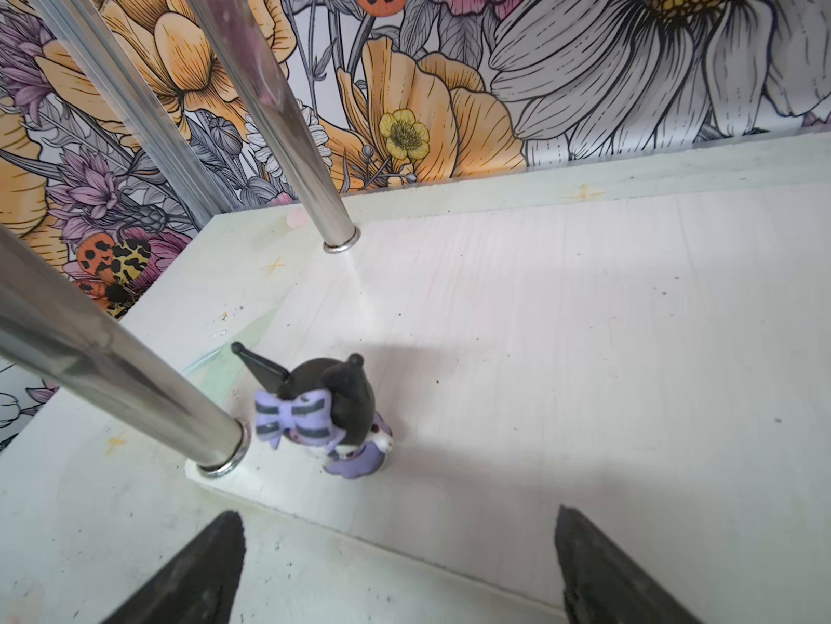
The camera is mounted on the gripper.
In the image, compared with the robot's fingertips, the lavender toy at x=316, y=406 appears higher.
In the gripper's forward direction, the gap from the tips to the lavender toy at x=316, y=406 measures 25 mm.
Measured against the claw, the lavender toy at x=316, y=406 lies left.
